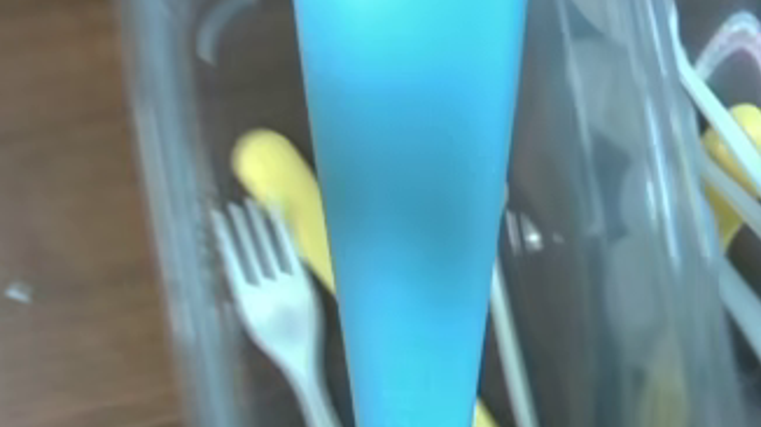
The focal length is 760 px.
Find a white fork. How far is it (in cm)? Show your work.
Location: (276, 302)
Endpoints: (258, 345), (321, 320)
Apparent span = sqrt((321 - 258)**2 + (345 - 320)**2) = 68 px
Actual span ~ 2.5 cm
Distance from the camera = focal length * actual span / apparent span = 760 * 2.5 / 68 = 27.9 cm
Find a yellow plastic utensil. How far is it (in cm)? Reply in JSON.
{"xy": [271, 169], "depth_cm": 28.1}
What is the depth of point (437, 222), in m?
0.071
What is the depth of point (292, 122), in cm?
28.6
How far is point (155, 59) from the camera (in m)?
0.275
